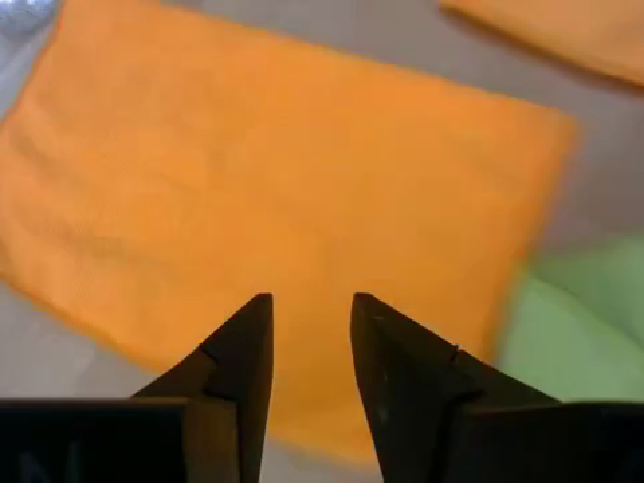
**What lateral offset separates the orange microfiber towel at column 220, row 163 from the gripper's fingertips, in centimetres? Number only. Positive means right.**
-3.8

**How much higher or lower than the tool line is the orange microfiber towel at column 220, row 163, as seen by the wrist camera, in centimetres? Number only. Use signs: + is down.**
-1.6

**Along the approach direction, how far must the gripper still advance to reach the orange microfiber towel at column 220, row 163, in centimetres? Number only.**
14.7

